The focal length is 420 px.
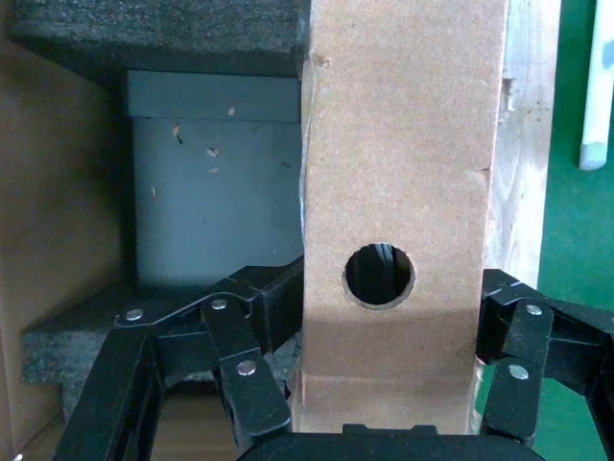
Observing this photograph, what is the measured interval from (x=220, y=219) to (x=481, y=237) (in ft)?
1.09

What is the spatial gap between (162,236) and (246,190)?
0.09 meters

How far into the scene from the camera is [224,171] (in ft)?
1.34

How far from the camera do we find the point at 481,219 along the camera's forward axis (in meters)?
0.11

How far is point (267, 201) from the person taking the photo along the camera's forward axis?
16.27 inches

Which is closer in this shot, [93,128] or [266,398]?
[266,398]

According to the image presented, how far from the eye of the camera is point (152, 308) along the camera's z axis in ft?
0.37

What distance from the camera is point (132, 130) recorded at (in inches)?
15.88

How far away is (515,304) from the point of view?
0.365 feet

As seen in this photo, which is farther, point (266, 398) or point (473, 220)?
point (473, 220)

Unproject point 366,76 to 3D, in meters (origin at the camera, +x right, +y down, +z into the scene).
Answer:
(0.016, -0.040, 0.107)

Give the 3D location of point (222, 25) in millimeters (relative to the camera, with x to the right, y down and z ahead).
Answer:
(-59, -143, 300)

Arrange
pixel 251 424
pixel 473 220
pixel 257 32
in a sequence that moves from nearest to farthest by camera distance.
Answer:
pixel 251 424 < pixel 473 220 < pixel 257 32

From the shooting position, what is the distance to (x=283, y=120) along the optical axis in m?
0.39

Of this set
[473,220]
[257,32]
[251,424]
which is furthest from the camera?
[257,32]

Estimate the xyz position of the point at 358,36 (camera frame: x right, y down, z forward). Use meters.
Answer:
(0.013, -0.050, 0.106)

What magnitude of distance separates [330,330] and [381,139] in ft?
0.18

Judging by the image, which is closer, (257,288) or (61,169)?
(257,288)

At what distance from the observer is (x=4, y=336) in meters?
0.32

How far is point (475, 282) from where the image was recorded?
0.11 metres

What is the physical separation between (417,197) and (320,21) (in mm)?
52

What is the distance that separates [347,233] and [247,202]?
1.010 feet

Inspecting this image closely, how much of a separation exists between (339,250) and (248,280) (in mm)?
29
